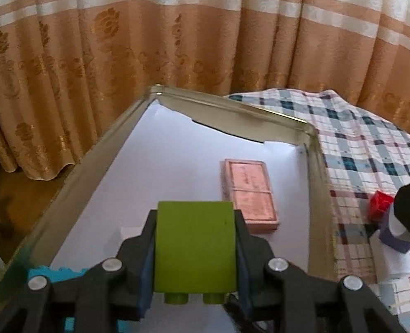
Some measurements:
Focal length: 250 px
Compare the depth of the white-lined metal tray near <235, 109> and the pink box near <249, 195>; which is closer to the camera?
The pink box
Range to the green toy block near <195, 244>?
9.6 cm
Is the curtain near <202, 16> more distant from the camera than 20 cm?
Yes
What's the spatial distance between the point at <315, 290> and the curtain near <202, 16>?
57.9 cm
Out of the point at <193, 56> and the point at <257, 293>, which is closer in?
The point at <257, 293>
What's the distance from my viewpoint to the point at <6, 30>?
49.9 cm
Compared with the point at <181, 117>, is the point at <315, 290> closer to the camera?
Yes
